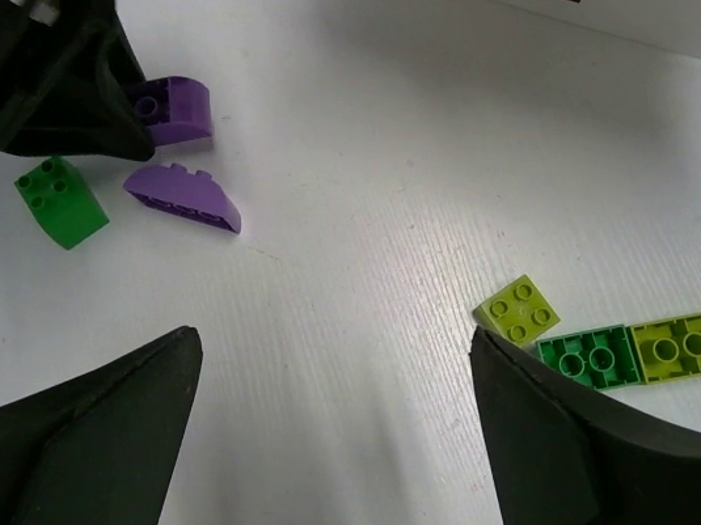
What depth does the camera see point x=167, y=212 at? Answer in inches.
about 12.6 inches

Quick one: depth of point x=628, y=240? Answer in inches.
about 11.8 inches

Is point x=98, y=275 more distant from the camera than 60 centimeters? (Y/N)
N

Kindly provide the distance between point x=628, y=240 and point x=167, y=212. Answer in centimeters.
about 27.8 centimeters

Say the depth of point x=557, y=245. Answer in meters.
about 0.301 meters

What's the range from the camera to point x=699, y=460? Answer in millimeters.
about 56 millimeters

